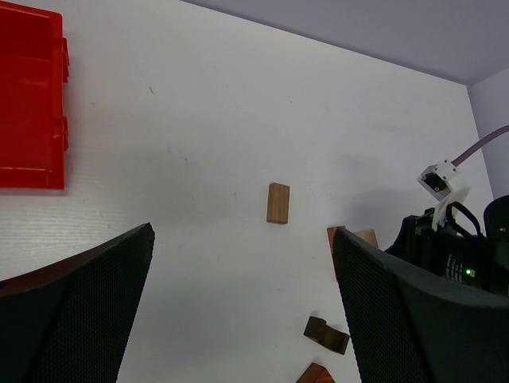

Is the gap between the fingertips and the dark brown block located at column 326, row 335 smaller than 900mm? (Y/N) Y
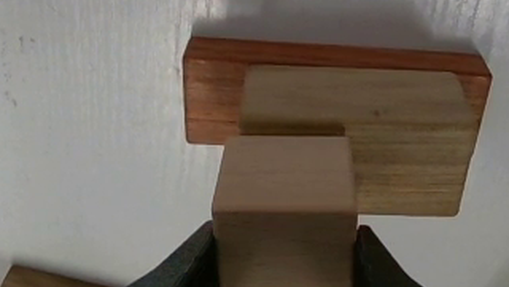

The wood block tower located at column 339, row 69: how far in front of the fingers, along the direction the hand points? 50mm
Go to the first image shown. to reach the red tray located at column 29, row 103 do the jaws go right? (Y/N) N
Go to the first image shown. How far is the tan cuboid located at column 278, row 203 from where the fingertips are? 332mm
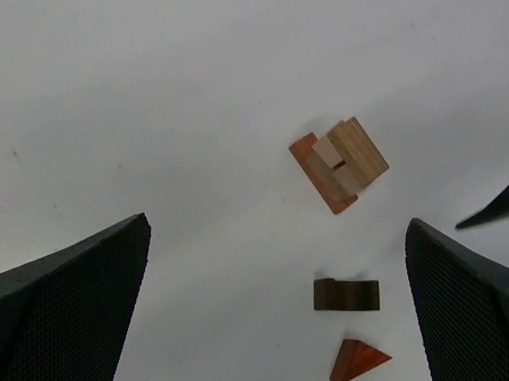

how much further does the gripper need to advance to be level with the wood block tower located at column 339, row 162 199mm
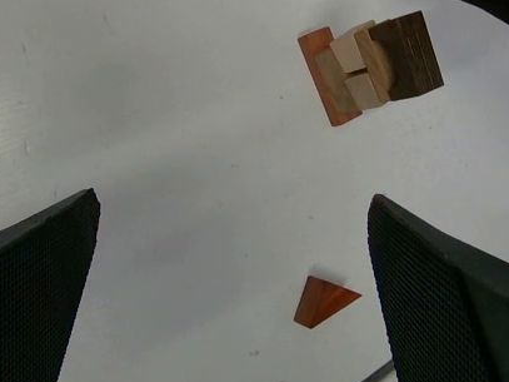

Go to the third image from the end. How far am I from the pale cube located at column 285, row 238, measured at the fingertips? 21mm
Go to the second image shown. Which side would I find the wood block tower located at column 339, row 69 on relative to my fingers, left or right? right
